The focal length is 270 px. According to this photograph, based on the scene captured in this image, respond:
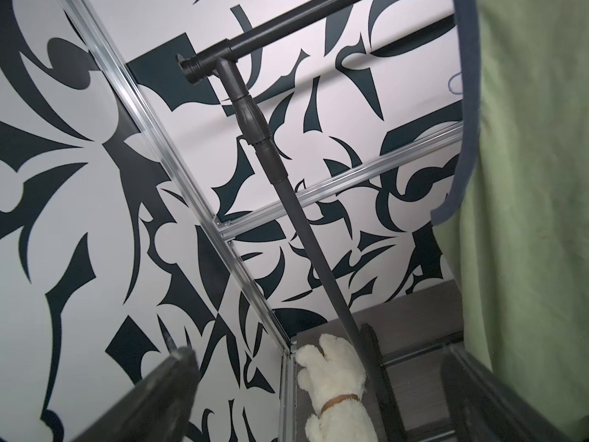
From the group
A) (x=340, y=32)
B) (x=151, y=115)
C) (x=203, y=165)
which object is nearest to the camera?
(x=340, y=32)

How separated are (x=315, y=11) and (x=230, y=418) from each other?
0.657 metres

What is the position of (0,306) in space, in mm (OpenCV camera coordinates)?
(-288, 78, 295)

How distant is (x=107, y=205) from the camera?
448 mm

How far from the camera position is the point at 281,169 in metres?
0.350

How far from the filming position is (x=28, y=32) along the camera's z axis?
41.3cm

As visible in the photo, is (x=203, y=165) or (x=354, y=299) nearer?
(x=203, y=165)

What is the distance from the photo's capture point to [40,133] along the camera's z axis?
0.385m

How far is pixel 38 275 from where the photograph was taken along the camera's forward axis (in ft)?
1.095

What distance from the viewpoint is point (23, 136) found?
363mm

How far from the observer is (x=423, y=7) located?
0.503 metres

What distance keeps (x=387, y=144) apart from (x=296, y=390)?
652 mm

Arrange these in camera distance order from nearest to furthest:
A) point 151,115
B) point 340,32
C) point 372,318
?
point 340,32 < point 151,115 < point 372,318

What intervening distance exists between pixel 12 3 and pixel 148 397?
1.930 ft

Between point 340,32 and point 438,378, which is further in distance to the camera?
point 438,378

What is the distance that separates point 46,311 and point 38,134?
0.217 metres

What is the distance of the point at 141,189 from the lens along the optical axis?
527 millimetres

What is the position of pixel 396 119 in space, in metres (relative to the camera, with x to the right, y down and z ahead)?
(0.240, -0.222, 0.603)

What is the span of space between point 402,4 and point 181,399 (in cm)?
66.0

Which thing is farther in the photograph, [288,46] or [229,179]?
[229,179]

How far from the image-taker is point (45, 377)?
1.022 ft

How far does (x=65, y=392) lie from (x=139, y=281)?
0.529ft

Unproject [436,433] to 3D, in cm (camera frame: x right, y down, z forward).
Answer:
(26.7, 37.3, 50.4)
